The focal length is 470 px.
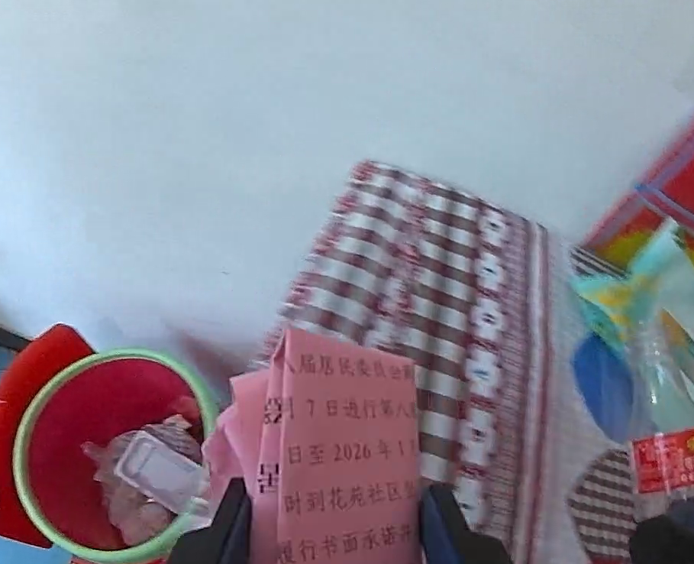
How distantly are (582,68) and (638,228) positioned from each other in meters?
0.143

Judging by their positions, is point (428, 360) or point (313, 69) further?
point (313, 69)

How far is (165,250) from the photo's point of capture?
20.21 inches

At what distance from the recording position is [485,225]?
1.083ft

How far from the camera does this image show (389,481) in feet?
0.353

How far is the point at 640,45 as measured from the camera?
0.745ft

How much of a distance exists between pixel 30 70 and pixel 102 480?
1.743ft

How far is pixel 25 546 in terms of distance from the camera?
687 mm

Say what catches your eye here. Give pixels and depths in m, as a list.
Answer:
- checked cloth (431, 279): 0.291 m
- folded pink paper (343, 478): 0.102 m

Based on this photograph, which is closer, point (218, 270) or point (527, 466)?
point (527, 466)

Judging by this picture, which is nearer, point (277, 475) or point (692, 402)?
point (277, 475)

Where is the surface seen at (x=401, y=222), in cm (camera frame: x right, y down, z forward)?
(3.7, -4.1, 31.5)

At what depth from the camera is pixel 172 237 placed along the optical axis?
1.616 ft

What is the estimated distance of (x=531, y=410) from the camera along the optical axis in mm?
251

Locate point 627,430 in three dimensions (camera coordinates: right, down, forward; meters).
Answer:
(0.189, 0.090, 0.262)

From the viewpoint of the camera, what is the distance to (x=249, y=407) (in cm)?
11.3

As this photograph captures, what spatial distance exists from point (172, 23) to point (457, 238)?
0.262m

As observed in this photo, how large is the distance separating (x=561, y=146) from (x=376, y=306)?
183mm
